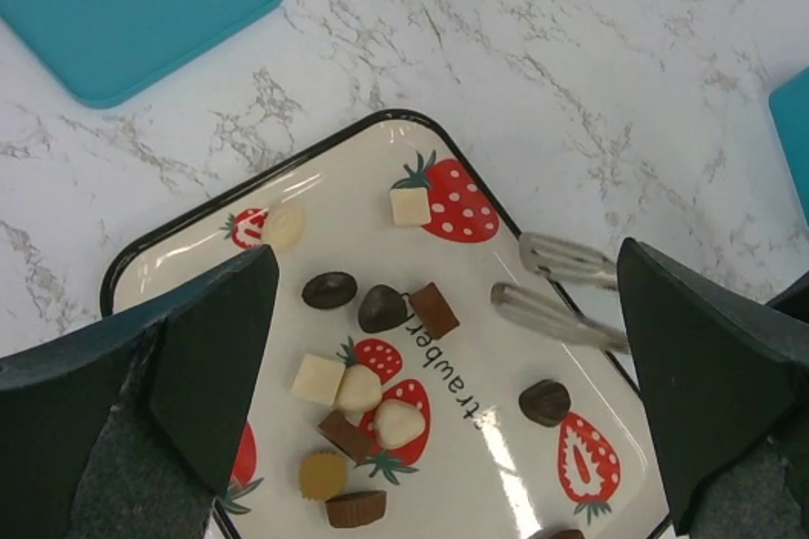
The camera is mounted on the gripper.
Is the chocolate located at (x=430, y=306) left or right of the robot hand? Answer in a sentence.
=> The side of the gripper that the chocolate located at (x=430, y=306) is on is the left.
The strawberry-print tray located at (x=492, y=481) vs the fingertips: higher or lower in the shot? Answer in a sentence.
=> In the shot, the strawberry-print tray located at (x=492, y=481) appears lower than the fingertips.
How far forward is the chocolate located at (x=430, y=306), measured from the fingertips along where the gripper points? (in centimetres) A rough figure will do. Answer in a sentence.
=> Along the gripper's pointing direction, the chocolate located at (x=430, y=306) lies ahead of the fingertips by 12 cm.
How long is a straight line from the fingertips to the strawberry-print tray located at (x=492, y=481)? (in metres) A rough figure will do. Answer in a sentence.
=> The gap from the gripper tips to the strawberry-print tray located at (x=492, y=481) is around 0.31 m.
